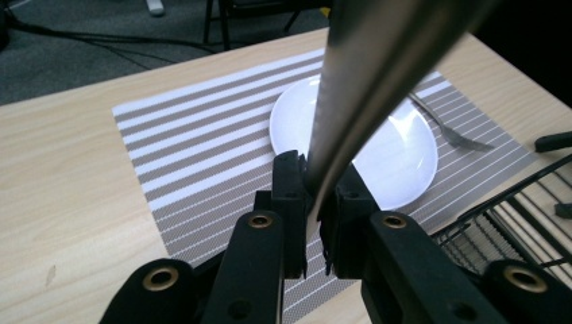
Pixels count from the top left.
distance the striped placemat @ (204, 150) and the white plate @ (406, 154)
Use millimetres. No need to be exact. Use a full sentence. The straight-line distance between the striped placemat @ (204, 150) and the white plate @ (406, 154) is 238 millimeters.
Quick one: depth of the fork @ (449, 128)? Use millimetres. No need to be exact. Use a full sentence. The fork @ (449, 128) is at a depth of 388 millimeters.
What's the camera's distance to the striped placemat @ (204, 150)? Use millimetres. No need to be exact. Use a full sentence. The range from the camera to the striped placemat @ (204, 150) is 330 millimeters.
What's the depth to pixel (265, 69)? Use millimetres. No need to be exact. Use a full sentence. The distance between the lens and pixel (265, 69) is 416 millimeters.
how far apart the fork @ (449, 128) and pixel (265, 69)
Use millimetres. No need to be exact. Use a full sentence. The distance of the fork @ (449, 128) from pixel (265, 69) is about 264 millimeters.
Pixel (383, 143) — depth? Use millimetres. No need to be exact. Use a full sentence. From the viewpoint of this photo, pixel (383, 143) is 358 millimeters away.
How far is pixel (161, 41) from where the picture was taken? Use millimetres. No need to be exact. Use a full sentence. In this image, the depth of pixel (161, 41) is roughly 1405 millimeters.
